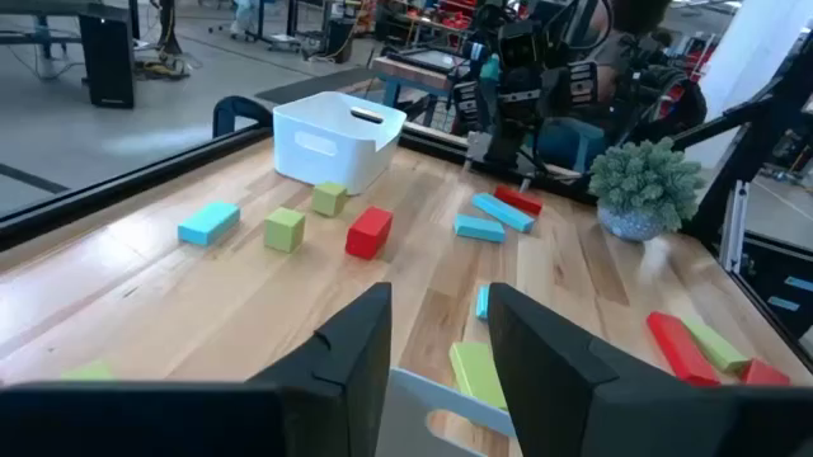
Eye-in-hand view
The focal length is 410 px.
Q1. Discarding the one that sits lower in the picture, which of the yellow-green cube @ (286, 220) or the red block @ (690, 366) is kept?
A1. the yellow-green cube

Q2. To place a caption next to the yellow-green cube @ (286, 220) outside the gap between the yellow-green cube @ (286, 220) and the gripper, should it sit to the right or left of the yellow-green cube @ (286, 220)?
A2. left

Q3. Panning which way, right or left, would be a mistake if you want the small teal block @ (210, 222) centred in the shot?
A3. right

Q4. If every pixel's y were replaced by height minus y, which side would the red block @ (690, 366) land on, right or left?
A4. right

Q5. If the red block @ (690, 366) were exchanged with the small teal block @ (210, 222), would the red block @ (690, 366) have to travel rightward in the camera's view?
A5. no

